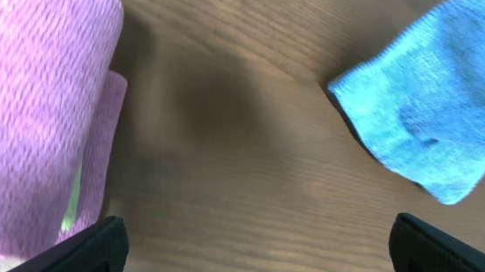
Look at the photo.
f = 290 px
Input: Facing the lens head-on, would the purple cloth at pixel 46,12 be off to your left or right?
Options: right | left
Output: right
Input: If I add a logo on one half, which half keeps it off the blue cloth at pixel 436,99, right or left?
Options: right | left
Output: left
